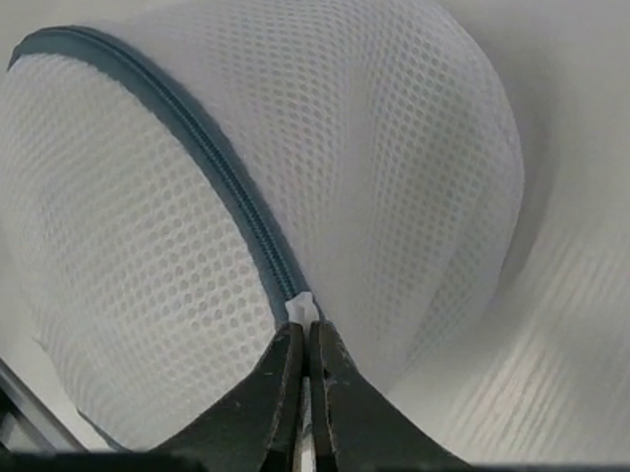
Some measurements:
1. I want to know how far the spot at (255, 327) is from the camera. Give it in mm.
159 mm.
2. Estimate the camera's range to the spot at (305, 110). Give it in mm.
174 mm.
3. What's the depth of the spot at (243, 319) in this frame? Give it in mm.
161 mm.
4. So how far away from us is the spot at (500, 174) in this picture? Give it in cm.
22.5 cm.
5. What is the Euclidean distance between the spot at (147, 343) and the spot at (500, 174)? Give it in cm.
13.5 cm.
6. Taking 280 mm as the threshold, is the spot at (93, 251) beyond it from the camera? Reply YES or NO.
NO.
